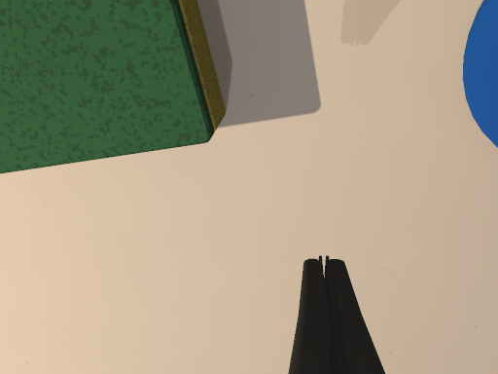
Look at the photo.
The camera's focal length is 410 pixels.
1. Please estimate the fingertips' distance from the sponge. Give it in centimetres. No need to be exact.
10
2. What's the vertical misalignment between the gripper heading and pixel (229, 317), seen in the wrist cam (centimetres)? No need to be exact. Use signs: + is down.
10
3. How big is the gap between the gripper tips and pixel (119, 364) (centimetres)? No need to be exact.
19
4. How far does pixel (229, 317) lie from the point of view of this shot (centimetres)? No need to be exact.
22
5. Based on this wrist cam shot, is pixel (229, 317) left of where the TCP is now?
Yes.
